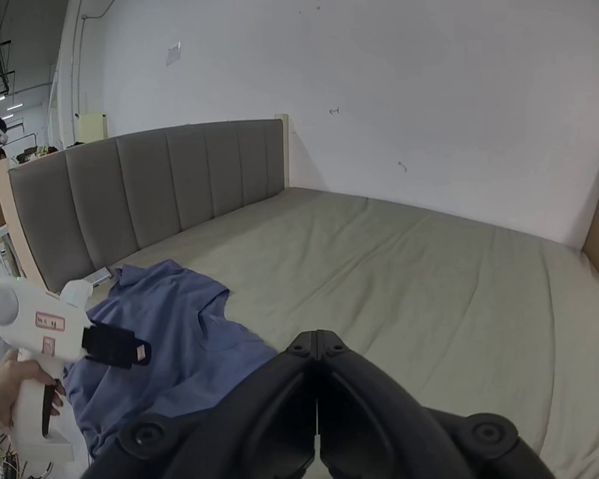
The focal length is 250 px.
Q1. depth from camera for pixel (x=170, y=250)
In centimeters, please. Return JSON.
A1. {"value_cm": 67.1}

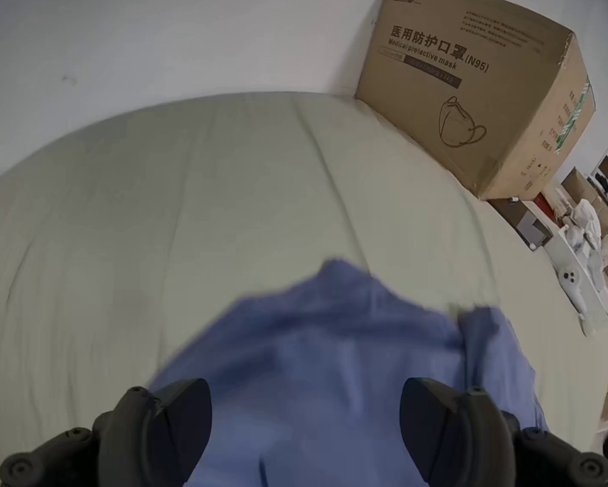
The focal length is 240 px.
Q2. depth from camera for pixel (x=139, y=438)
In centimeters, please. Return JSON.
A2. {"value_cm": 4.2}

